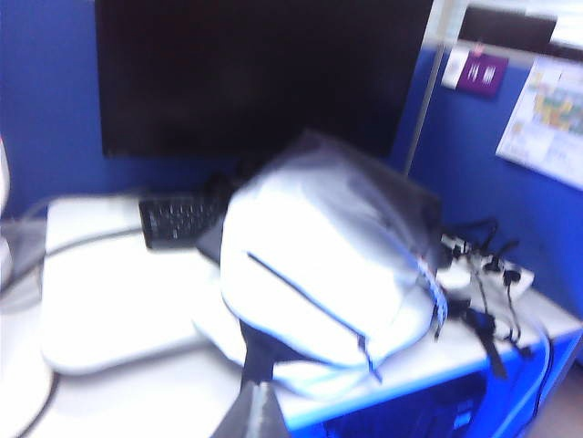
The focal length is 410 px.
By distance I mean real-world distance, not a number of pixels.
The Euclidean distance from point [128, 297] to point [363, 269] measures 34.3cm.
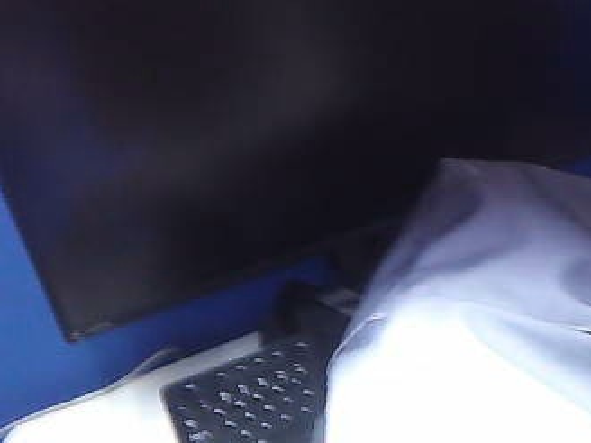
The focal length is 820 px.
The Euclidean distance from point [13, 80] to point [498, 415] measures 42.3cm.
